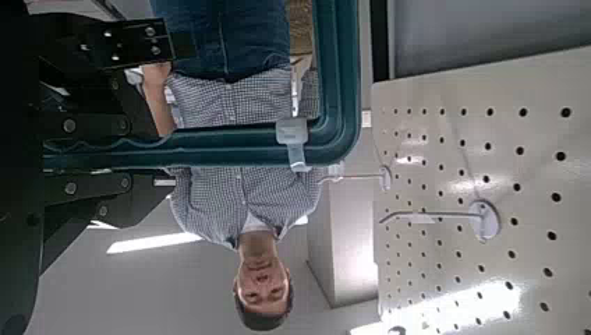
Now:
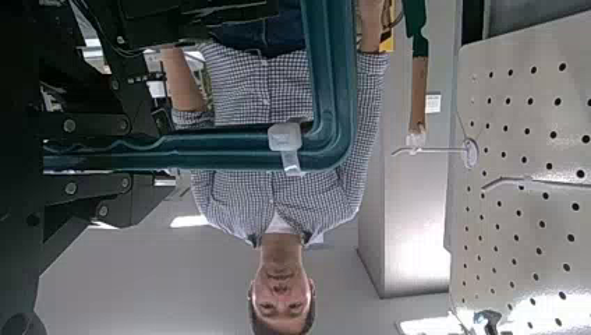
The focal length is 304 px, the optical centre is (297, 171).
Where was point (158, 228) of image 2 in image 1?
[93, 256]
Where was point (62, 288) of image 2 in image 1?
out of view
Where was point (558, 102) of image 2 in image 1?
[442, 140]
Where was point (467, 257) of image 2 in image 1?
[390, 272]
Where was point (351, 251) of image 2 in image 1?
[303, 263]
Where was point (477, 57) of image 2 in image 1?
[385, 95]
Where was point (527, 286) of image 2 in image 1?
[433, 297]
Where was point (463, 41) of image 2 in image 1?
[375, 80]
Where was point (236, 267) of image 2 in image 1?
[183, 291]
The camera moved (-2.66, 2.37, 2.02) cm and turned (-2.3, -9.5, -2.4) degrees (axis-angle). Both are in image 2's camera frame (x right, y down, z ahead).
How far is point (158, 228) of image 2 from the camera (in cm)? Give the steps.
Match in image 1: (93, 256)
Lens distortion: small
With the camera's turn undone = (93, 256) rotated by (2.3, 9.5, 2.4) degrees = (158, 229)
Shift in y = 229 - 228 = 1 px, too small to triangulate
Depth: about 378.3 cm
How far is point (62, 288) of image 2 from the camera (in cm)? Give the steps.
Match in image 1: out of view, so can't triangulate
Depth: about 282.6 cm
